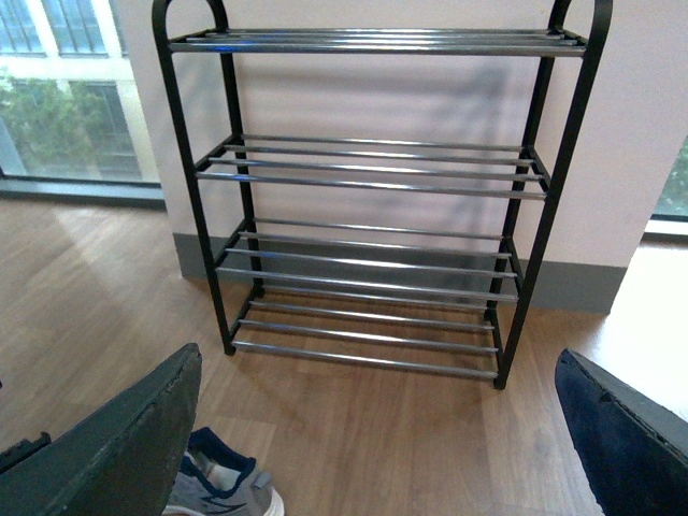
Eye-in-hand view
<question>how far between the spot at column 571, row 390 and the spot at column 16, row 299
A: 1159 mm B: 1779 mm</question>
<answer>A: 1159 mm</answer>
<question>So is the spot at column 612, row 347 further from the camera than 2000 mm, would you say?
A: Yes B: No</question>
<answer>B: No</answer>
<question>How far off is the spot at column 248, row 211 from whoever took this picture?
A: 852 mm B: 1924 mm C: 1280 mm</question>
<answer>A: 852 mm</answer>
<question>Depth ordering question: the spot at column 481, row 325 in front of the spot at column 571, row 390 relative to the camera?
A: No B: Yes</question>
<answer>A: No</answer>
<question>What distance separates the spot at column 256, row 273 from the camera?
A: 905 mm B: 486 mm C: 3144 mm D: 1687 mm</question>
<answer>A: 905 mm</answer>
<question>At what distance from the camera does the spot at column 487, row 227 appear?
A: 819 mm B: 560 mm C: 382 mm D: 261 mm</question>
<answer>A: 819 mm</answer>
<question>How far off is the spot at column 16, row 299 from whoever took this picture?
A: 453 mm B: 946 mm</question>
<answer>B: 946 mm</answer>
